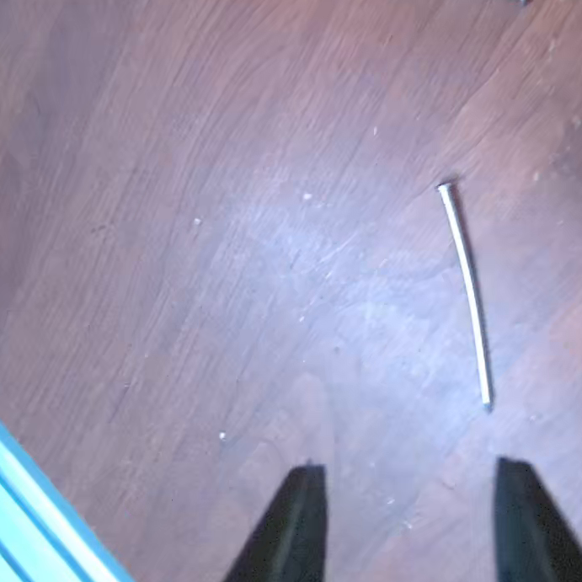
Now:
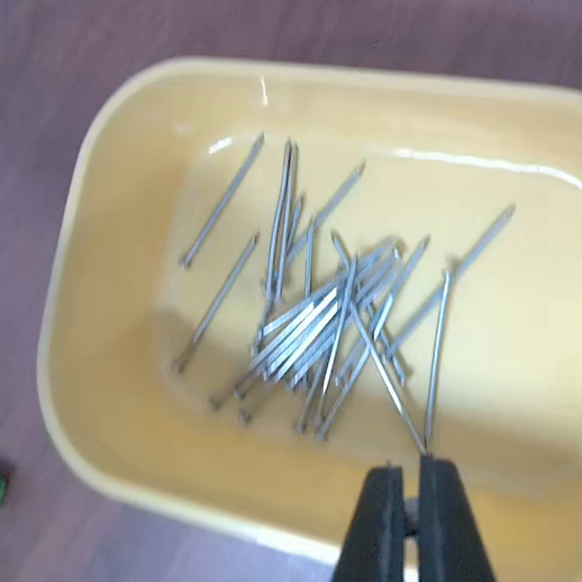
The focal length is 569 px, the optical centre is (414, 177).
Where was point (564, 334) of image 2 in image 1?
out of view
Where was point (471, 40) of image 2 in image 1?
out of view
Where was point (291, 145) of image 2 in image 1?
out of view
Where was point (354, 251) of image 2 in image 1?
out of view
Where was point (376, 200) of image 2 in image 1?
out of view
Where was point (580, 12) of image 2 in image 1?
out of view
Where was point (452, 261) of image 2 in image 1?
out of view
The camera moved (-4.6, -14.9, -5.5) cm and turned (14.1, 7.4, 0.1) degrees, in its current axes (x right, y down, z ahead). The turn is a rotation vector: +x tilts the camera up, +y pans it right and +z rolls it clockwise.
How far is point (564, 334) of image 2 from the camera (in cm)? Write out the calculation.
Match in image 1: out of view, so can't triangulate
Depth by eye ≈ 25.4 cm
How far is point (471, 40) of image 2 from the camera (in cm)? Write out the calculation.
Match in image 1: out of view, so can't triangulate
Depth by eye ≈ 28.5 cm
